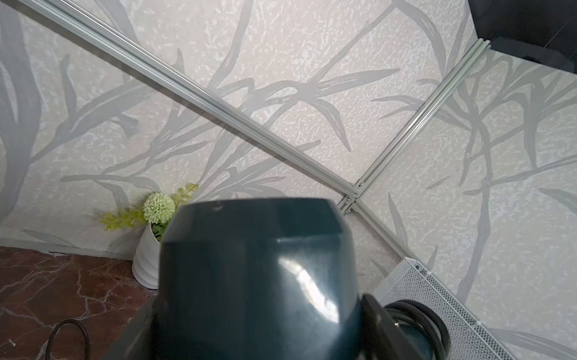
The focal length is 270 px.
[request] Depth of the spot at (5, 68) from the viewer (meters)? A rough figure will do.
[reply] The depth is 0.34 meters.
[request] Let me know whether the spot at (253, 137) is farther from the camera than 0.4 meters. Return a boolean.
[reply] true
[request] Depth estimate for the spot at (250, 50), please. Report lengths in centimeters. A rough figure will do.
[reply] Roughly 51 centimeters.
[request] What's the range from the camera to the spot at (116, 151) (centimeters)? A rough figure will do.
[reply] The spot at (116, 151) sits about 49 centimeters away.
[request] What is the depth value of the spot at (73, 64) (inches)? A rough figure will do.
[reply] The spot at (73, 64) sits about 15 inches away.
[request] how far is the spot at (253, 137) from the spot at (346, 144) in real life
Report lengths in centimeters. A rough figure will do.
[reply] Roughly 34 centimeters in a straight line.
